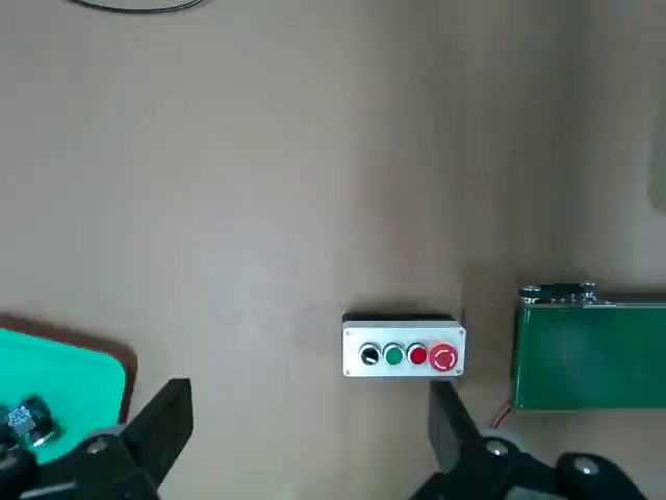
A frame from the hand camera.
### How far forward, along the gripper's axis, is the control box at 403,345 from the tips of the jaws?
39.2 cm

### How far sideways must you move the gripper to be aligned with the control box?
9.6 cm to the right

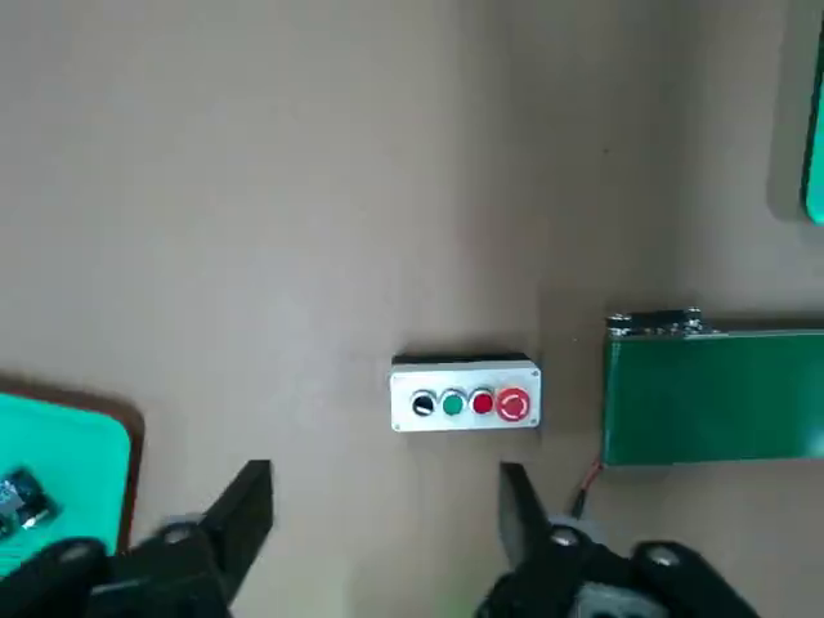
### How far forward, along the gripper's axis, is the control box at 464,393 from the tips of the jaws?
40.0 cm

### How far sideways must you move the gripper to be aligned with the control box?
5.8 cm to the right

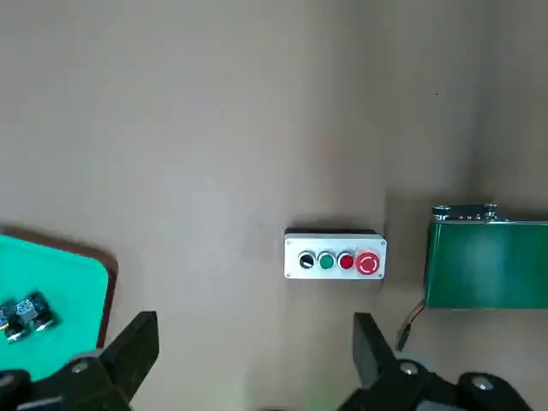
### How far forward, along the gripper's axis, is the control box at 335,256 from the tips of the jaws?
39.5 cm

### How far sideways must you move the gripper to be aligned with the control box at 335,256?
10.1 cm to the right

